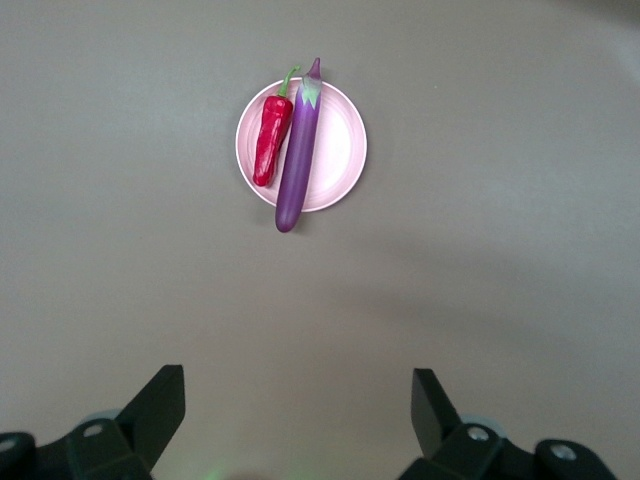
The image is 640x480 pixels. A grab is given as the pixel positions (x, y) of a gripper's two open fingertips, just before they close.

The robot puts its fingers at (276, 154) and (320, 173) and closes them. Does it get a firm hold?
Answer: Yes

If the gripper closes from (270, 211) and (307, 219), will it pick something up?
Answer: No

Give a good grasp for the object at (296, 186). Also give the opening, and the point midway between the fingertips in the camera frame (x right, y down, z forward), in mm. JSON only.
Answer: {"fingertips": [[282, 142], [321, 150]], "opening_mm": 59, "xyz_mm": [-32, -147, 584]}

